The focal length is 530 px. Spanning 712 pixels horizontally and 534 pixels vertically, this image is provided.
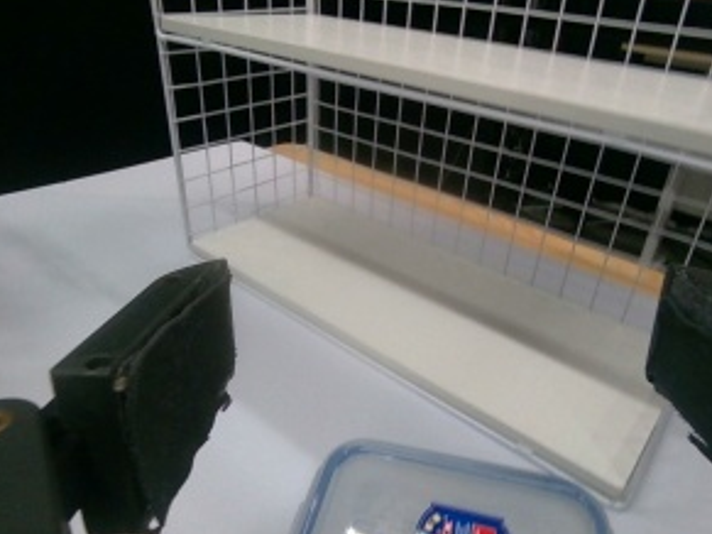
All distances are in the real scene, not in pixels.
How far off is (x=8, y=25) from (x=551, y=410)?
0.80 meters

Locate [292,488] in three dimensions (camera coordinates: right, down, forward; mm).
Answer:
(-34, 118, 286)

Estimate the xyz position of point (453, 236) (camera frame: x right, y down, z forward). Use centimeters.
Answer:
(9.9, -3.1, 53.1)

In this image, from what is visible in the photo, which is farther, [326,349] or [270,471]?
[326,349]

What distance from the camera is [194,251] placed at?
494mm

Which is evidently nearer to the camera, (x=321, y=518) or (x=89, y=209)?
(x=321, y=518)

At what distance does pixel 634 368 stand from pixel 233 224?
37.0 centimetres

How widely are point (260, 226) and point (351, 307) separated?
0.16 metres

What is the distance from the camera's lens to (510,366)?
0.36 meters

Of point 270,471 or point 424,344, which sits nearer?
point 270,471

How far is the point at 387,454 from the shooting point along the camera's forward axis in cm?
24.4

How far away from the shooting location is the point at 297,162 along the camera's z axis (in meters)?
0.69

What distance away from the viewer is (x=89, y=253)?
0.49 metres

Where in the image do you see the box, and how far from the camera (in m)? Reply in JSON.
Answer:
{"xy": [446, 515], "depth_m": 0.215}

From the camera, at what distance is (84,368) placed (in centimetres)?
6.2

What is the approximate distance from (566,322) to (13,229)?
0.51 meters

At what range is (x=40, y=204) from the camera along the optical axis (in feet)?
1.88

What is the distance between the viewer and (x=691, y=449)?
31.2cm
